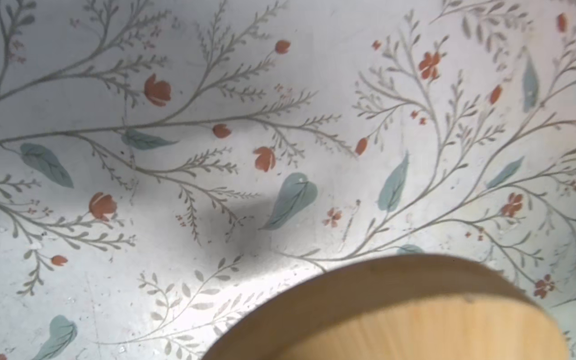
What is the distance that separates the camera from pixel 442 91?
18.1cm

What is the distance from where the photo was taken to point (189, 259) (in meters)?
0.143

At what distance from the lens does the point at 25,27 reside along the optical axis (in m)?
0.105

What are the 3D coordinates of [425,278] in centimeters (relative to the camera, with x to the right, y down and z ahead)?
(2.5, 1.8, 6.0)

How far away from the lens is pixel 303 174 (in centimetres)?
15.9

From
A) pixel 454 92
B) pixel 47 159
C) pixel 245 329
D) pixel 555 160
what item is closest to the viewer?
pixel 245 329

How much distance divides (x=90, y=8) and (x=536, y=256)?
295 mm

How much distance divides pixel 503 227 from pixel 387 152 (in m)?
0.103

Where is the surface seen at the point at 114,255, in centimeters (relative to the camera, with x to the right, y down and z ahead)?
(-8.1, 3.3, 12.9)

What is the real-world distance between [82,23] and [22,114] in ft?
0.135

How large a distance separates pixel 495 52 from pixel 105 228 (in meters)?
0.218

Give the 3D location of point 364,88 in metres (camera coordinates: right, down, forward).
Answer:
(0.036, -0.041, 0.163)

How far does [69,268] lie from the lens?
12.2cm

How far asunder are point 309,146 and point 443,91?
0.261 ft

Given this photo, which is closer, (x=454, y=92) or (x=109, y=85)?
(x=109, y=85)

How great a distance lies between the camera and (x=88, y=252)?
0.408ft

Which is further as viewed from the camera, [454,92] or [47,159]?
[454,92]

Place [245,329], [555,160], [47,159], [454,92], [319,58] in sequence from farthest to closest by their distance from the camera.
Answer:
[555,160] → [454,92] → [319,58] → [47,159] → [245,329]

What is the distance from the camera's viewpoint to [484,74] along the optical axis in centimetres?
18.9

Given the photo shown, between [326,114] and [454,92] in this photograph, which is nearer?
[326,114]

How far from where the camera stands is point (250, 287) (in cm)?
15.8

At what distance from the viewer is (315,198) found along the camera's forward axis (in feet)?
0.537

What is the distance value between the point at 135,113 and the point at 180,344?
0.111 m
